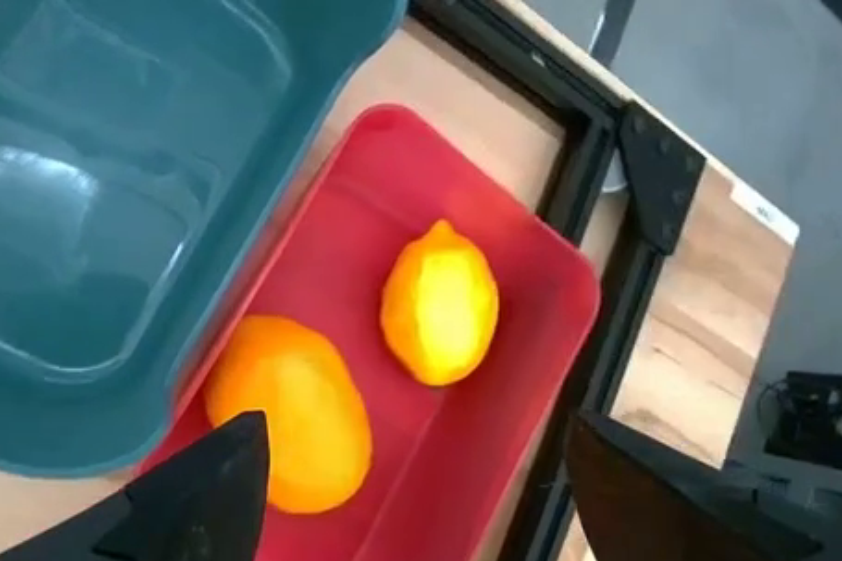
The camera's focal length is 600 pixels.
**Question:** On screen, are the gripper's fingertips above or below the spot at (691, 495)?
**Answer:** above

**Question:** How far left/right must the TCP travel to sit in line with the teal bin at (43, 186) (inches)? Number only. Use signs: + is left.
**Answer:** +5.2

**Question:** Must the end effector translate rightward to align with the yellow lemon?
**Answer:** yes

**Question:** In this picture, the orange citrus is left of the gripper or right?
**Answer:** left

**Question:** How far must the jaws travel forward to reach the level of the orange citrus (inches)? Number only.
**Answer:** 3.8

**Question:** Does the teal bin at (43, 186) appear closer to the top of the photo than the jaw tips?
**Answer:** yes

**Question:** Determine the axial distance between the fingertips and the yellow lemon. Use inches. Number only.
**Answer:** 5.6

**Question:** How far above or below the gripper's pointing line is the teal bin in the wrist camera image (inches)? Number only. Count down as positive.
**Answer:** -1.2

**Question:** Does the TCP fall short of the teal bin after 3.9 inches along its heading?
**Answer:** yes

